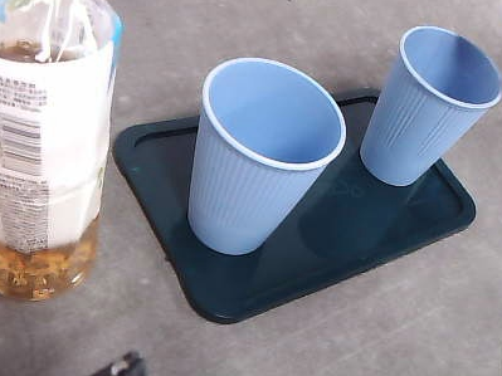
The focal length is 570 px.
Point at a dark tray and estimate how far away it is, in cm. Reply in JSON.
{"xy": [355, 221], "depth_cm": 43.7}
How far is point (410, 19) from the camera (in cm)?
65.0
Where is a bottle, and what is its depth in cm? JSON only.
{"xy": [28, 38], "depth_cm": 19.6}
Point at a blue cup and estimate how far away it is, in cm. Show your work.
Position in the image: (435, 60)
Opposite edges: (361, 154), (474, 45)
Size in the image = √((474 - 361)² + (154 - 45)²) = 157 px
True size ≈ 12.0 cm
Depth = focal length · true size / size in the image = 570 · 12.0 / 157 = 43.6 cm
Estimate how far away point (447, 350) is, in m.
0.41
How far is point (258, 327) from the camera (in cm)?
36.1
